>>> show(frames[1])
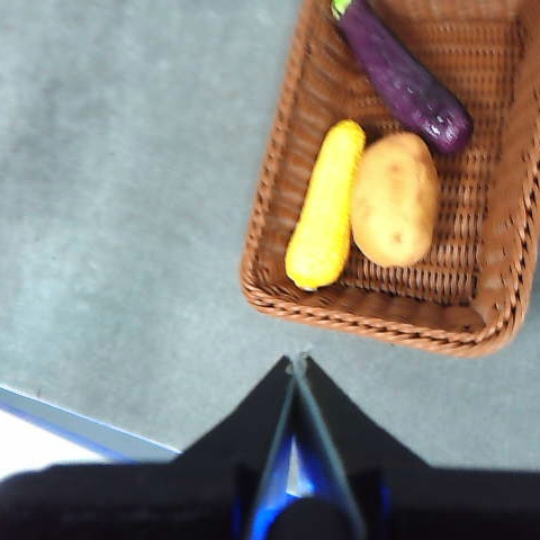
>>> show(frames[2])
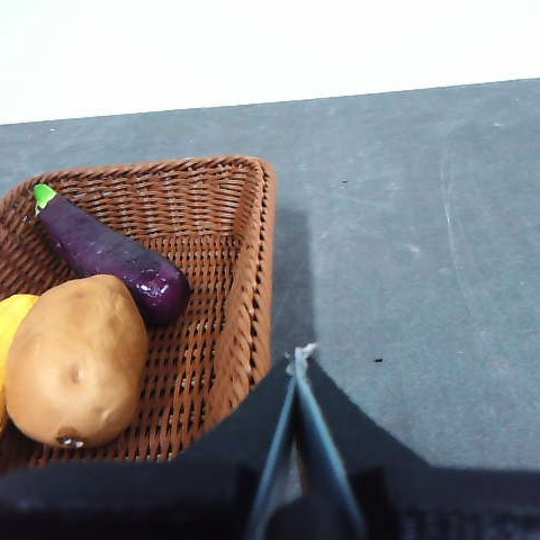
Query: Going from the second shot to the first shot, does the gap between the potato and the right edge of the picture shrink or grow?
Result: shrink
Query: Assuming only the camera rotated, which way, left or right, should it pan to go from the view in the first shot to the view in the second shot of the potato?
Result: right
